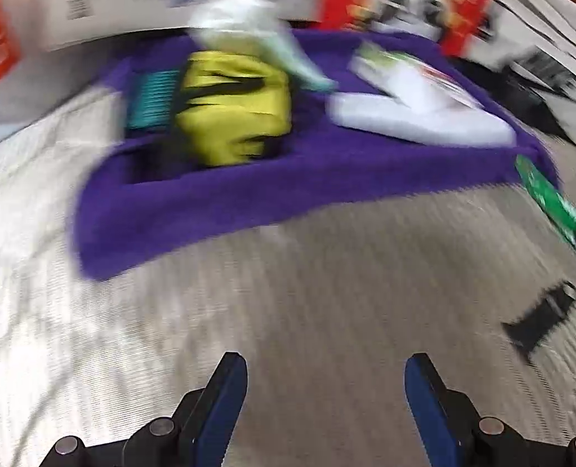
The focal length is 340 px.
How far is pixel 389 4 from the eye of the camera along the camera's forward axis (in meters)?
0.320

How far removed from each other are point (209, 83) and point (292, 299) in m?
0.154

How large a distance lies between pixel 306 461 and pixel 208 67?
25.3 centimetres

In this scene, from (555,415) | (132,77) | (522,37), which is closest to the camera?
(555,415)

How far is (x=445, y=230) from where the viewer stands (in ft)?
0.693

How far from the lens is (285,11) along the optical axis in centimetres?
30.6

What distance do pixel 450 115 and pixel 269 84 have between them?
5.57 inches

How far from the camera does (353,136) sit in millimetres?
251

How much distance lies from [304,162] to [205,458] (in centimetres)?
15.9

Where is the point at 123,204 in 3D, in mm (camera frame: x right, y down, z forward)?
(-87, -17, 165)

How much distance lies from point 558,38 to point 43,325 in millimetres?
618

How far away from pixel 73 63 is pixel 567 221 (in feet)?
1.389

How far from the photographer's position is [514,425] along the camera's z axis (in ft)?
0.430

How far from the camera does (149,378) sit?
13.9 cm

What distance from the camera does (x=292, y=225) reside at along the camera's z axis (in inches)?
7.90

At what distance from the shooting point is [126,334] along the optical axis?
0.150m

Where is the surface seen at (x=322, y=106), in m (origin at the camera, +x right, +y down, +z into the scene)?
(0.027, -0.108, 0.274)

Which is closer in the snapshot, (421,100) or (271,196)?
(271,196)

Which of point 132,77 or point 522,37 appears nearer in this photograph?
point 132,77

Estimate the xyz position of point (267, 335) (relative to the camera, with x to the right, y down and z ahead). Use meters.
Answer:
(-0.010, 0.048, 0.157)

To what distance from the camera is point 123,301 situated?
0.528 ft

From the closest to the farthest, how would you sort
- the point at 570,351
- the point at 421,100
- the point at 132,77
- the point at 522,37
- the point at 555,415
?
the point at 555,415 → the point at 570,351 → the point at 132,77 → the point at 421,100 → the point at 522,37
